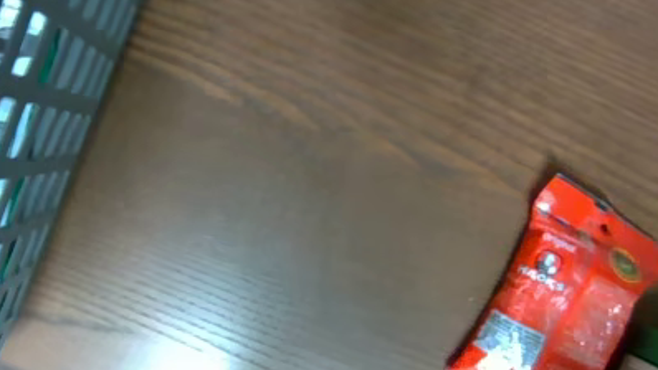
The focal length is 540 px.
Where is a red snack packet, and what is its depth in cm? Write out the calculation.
Position in the image: (587, 263)
Edge pixels: (506, 276), (620, 336)
Apparent size = sqrt((620 - 506)^2 + (336 - 276)^2) = 129 px
True size: about 9.3 cm
Depth = focal length * true size / apparent size = 540 * 9.3 / 129 = 38.9 cm
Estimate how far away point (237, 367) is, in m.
0.400
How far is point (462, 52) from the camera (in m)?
0.394
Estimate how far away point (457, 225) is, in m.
0.404
